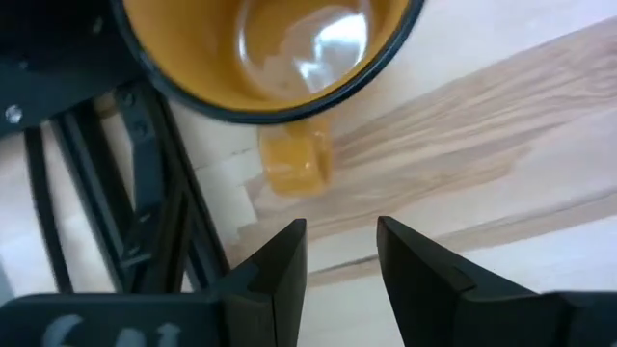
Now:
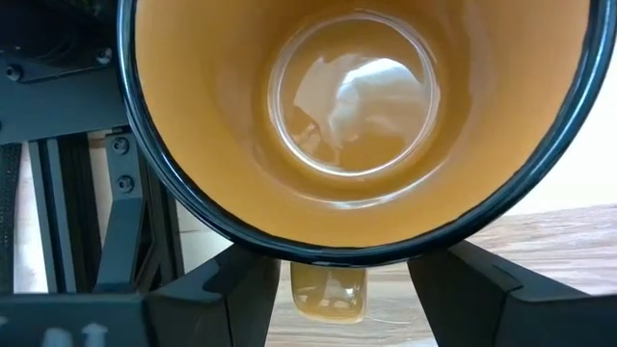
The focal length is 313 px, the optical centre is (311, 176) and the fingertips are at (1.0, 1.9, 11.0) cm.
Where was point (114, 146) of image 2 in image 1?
[122, 99]
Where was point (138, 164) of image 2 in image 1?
[147, 110]
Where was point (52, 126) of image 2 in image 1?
[63, 99]
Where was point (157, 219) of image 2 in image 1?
[172, 155]
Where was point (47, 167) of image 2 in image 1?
[71, 138]
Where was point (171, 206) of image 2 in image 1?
[181, 147]
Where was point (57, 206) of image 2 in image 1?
[88, 172]
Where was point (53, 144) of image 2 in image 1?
[70, 117]
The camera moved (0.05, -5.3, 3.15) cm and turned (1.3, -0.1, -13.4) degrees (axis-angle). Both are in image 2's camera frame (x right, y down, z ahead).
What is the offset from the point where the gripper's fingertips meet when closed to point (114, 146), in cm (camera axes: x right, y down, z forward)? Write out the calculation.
Match in image 1: (122, 99)
Lens distortion: small
With the camera's turn undone = (122, 99) rotated by (-1.3, 0.1, 13.4) degrees = (146, 65)
Disparity in y = 65 − 146 = -81 px
Pixels from centre = 65 − 176 = -111 px
Depth = (focal length × move down − pixels from centre × move ahead) / disparity = (313 × (-5.3) − (-111) × 3.15) / (-81) = (-1658.9 − (-349.65)) / (-81) = -1309.25 / (-81) = 16.2 cm
Right of the camera = (x − centre x) × depth / focal length = (114 − 311) × 16.2 / 313 = -10.2 cm
Down from the camera = (y − centre y) × depth / focal length = (146 − 176) × 16.2 / 313 = -1.6 cm
Offset = (right, down, depth) − fingertips = (-10.2, -1.6, 16.2) − (1.0, 1.9, 11.0) = (-11.2, -3.5, 5.2) cm
Between the fingers? no
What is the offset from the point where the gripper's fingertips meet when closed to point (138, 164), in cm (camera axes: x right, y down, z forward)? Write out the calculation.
Match in image 1: (147, 110)
Lens distortion: small
With the camera's turn undone = (147, 110) rotated by (-1.3, 0.1, 13.4) degrees = (167, 82)
Disparity in y = 82 − 164 = -82 px
Pixels from centre = 82 − 176 = -94 px
Depth = (focal length × move down − pixels from centre × move ahead) / disparity = (313 × (-5.3) − (-94) × 3.15) / (-82) = (-1658.9 − (-296.1)) / (-82) = -1362.8 / (-82) = 16.6 cm
Right of the camera = (x − centre x) × depth / focal length = (138 − 311) × 16.6 / 313 = -9.2 cm
Down from the camera = (y − centre y) × depth / focal length = (164 − 176) × 16.6 / 313 = -0.6 cm
Offset = (right, down, depth) − fingertips = (-9.2, -0.6, 16.6) − (1.0, 1.9, 11.0) = (-10.2, -2.5, 5.6) cm
Between the fingers? no
